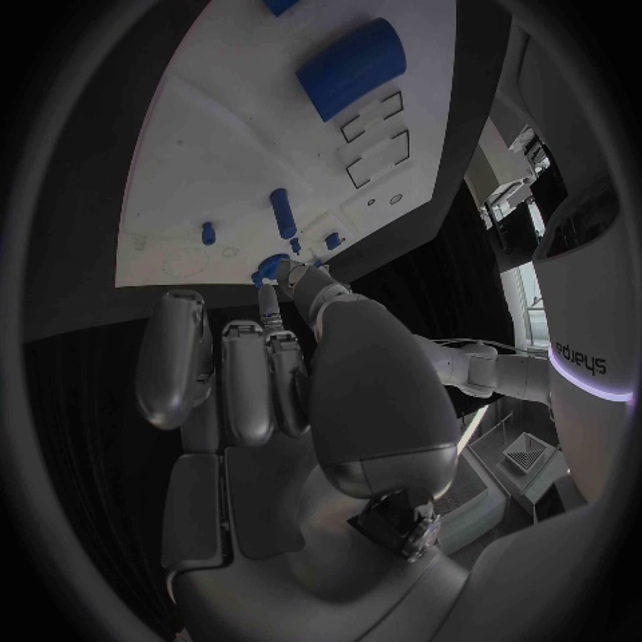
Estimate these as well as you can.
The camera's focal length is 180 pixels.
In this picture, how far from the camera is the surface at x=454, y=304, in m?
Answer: Around 1.143 m.
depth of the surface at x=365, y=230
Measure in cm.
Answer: Around 33.3 cm.
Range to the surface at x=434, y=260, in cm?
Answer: Around 119.8 cm.
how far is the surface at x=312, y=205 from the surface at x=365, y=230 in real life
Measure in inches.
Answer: Around 6.4 in.
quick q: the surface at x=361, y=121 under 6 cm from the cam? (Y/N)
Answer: N.
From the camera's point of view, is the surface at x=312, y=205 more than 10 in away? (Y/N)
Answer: N.
